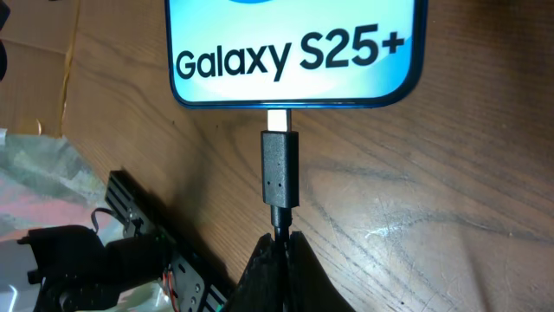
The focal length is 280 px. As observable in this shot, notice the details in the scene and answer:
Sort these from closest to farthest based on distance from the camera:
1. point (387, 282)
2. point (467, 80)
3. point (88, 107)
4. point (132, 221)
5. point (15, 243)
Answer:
point (467, 80) < point (387, 282) < point (15, 243) < point (132, 221) < point (88, 107)

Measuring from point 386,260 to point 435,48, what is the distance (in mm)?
164

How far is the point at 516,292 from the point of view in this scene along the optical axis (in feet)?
0.569

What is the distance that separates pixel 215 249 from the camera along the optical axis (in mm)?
347

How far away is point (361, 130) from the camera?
23.4cm

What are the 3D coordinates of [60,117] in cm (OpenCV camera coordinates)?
(-53.7, -9.3, 69.8)

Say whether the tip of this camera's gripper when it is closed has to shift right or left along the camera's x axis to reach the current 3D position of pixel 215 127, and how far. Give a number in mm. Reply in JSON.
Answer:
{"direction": "left", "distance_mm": 73}

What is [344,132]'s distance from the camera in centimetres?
24.3

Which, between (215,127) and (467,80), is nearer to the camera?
(467,80)

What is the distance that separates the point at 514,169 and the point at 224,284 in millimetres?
297

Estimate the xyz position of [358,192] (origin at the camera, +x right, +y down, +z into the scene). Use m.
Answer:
(0.071, 0.032, 0.235)

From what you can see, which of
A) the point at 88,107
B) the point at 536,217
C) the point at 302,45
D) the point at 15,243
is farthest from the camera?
the point at 88,107

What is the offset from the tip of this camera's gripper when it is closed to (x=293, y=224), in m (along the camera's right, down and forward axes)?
(0.019, 0.033, 0.181)

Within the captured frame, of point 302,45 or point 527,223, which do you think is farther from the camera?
point 527,223

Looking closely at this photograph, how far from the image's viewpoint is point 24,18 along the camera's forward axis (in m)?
0.602

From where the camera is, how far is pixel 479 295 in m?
0.184

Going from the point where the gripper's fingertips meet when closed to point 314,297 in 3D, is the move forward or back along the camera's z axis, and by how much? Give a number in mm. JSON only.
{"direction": "back", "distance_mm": 38}

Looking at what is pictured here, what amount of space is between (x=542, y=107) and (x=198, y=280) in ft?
1.132

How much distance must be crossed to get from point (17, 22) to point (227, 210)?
66.0cm

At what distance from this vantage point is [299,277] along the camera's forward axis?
0.212 feet

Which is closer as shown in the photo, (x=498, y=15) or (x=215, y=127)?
(x=498, y=15)

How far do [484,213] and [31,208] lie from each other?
1032mm

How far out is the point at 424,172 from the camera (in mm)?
205

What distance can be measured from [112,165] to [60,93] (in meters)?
0.321

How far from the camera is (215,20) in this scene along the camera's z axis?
0.238 ft

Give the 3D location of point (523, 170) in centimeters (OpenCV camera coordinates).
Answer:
(15.4, 1.0, 17.2)

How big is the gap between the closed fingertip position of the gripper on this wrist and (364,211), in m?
0.157
